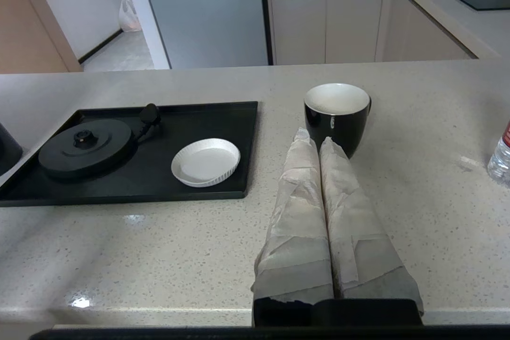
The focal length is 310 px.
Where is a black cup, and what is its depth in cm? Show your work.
Position in the image: (337, 116)
Edges: (304, 105), (364, 125)
Size in the image = √((364 − 304)² + (125 − 105)²) = 63 px
Actual size ≈ 8.4 cm
Depth = focal length × actual size / size in the image = 310 × 8.4 / 63 = 41.3 cm
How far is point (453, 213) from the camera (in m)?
0.381
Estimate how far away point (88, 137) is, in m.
0.486
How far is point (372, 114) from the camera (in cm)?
55.2
